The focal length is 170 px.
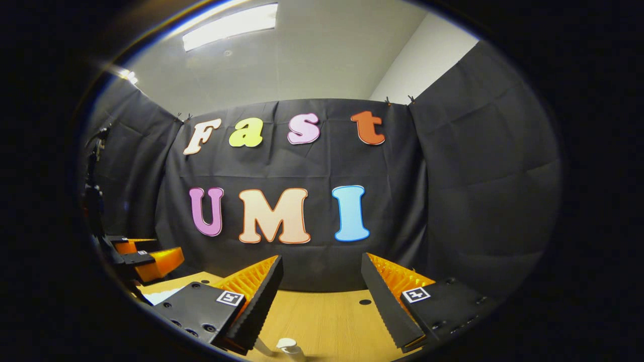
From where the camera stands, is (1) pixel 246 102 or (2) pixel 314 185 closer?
(2) pixel 314 185

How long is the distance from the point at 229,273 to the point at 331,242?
2.131 feet

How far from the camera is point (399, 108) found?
1.03m

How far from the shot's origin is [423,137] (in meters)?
0.89

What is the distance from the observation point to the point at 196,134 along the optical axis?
37.01 inches

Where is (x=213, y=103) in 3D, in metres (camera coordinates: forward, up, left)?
(2.270, 1.871, 2.211)

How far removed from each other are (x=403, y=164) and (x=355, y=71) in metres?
2.20

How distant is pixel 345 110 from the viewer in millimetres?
1025

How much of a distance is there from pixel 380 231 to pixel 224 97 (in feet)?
11.10

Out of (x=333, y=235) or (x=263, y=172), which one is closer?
(x=333, y=235)

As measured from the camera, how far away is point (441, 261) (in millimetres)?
608

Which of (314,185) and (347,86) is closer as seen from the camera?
(314,185)

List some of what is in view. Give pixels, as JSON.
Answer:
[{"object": "white bottle cap", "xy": [288, 345]}]

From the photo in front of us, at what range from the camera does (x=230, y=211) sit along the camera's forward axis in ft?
2.51

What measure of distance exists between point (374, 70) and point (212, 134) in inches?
98.90

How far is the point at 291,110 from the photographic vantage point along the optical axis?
1039 millimetres

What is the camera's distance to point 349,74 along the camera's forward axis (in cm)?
200.9

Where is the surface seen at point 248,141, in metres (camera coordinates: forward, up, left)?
(0.933, 0.328, 0.480)
